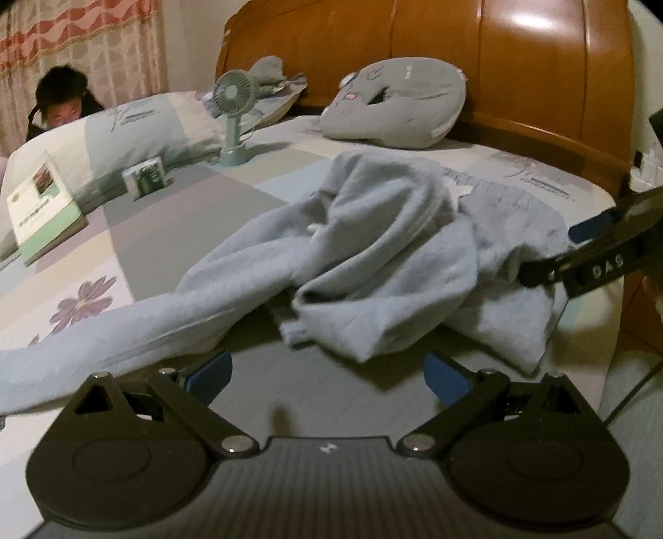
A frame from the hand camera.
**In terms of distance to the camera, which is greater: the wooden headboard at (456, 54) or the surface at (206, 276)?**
the wooden headboard at (456, 54)

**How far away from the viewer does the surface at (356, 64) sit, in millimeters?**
748 mm

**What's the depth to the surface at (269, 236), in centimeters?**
25 cm

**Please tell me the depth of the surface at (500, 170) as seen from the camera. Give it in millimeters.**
462 mm

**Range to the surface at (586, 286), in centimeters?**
13 cm

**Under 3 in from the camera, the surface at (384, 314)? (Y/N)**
N

